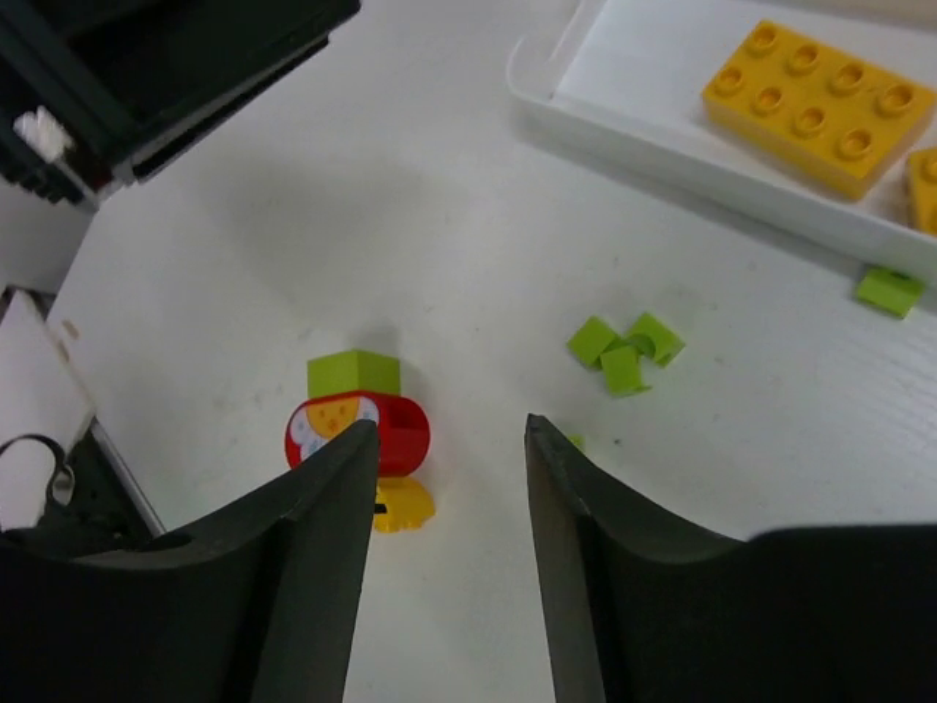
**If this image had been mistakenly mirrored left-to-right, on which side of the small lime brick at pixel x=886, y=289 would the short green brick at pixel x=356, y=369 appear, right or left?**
right

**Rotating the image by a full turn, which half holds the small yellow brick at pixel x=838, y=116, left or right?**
right

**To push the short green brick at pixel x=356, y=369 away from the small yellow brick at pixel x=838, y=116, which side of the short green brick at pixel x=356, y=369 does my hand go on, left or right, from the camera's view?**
right

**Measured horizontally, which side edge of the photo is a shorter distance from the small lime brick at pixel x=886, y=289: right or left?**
right

